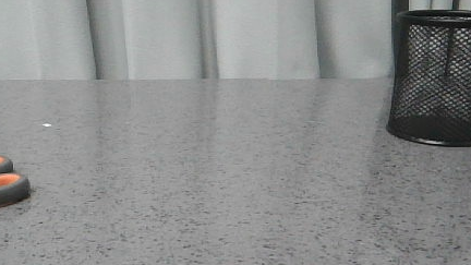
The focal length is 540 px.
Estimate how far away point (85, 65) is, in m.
0.671
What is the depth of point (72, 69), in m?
0.668
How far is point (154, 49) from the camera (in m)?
0.660
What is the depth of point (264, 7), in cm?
63.9
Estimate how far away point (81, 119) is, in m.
0.690
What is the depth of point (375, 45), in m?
0.695
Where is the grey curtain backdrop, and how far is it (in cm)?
(37, 10), 64.0 cm
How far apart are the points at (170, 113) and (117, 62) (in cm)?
10.2
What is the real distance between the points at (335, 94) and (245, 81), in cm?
13.2
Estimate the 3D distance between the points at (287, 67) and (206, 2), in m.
0.140
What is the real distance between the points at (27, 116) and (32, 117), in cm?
0.6
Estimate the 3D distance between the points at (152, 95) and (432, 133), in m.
0.364
